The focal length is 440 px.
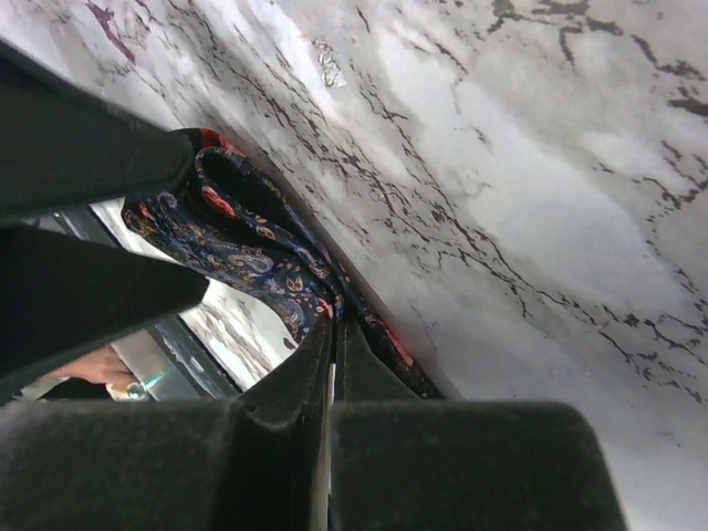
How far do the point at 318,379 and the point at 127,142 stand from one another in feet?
0.213

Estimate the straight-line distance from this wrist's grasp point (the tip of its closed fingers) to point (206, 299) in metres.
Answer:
0.142

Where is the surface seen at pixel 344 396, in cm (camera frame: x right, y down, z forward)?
(-0.2, 2.4, 8.1)

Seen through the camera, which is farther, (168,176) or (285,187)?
(285,187)

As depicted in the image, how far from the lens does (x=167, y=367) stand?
0.501 meters

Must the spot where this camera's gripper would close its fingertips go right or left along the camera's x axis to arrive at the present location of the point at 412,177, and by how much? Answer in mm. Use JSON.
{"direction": "right", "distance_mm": 19}

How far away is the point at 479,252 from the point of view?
100mm

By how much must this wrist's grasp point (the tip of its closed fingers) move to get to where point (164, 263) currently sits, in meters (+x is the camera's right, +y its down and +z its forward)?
(-0.070, -0.021, 0.021)

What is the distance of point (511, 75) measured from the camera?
0.242ft

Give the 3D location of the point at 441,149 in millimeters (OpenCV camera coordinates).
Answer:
(18, -25, 91)

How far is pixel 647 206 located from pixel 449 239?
42 mm

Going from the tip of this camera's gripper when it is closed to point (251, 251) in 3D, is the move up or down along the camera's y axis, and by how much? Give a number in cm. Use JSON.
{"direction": "up", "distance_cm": 2.5}

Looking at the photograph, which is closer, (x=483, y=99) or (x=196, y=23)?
(x=483, y=99)

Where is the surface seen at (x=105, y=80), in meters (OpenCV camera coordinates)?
(-0.109, -0.081, 0.186)

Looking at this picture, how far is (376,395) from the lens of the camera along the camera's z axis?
0.265 ft

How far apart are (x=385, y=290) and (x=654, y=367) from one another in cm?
7.0

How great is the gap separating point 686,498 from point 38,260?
21.0 cm

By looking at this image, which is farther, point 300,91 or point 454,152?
point 300,91

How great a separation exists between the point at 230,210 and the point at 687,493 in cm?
13.9

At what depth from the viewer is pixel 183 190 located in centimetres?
13.5

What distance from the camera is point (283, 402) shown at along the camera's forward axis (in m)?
0.078

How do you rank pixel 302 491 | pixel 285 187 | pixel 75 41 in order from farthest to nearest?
pixel 75 41 > pixel 285 187 > pixel 302 491

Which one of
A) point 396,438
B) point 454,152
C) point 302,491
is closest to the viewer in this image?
point 396,438

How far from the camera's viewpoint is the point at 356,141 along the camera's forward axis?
0.349 feet

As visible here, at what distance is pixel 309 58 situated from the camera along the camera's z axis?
10.2 cm

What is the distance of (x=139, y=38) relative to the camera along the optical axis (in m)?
0.148

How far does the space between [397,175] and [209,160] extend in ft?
0.220
